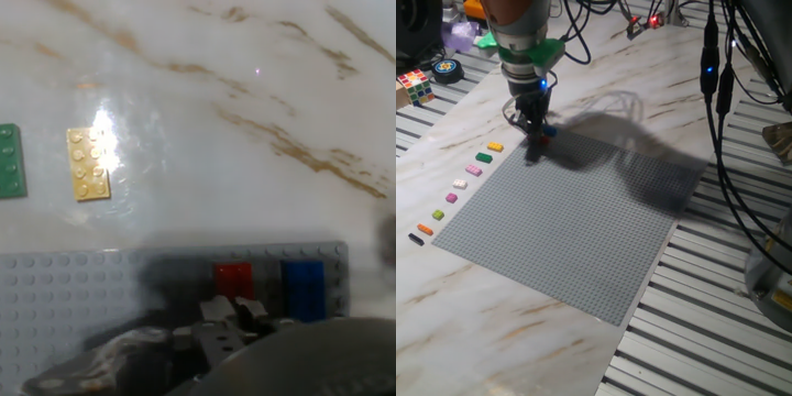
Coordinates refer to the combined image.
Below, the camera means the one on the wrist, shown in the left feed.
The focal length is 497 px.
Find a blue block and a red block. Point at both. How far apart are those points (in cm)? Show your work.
Blue block: pixel (303, 289), depth: about 22.0 cm
Red block: pixel (233, 280), depth: about 22.2 cm
Offset across the image: about 3.0 cm
Depth offset = 22.2 - 22.0 = 0.2 cm
Total distance = sqrt(offset across the image^2 + depth offset^2) = sqrt(3.0^2 + 0.2^2) = 3.0 cm
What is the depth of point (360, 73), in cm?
23.5
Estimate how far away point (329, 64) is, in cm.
23.5
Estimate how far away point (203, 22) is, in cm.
23.3
